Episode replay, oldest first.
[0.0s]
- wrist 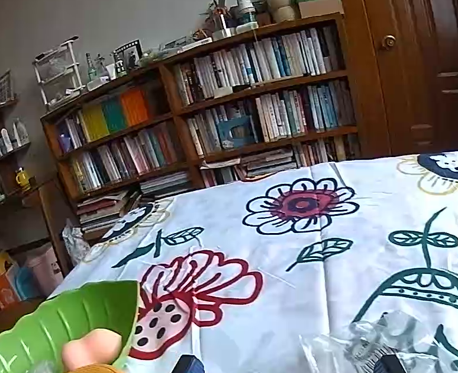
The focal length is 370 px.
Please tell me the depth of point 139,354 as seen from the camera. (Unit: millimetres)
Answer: 282
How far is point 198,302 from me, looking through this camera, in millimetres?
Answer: 327
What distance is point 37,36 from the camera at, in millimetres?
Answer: 1918
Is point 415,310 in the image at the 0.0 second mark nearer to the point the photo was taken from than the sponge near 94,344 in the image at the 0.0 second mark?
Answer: Yes.
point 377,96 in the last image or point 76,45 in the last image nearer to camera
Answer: point 377,96 in the last image
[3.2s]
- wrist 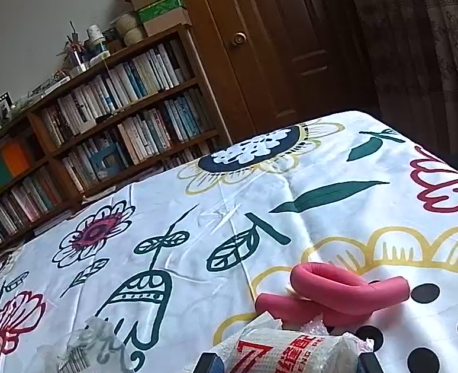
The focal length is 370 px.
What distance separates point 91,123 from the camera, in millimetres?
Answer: 1659
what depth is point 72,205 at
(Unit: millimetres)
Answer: 1732
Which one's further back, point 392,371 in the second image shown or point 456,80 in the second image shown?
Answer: point 456,80 in the second image shown
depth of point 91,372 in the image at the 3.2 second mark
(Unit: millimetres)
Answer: 230
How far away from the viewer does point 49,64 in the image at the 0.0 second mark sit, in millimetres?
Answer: 1779
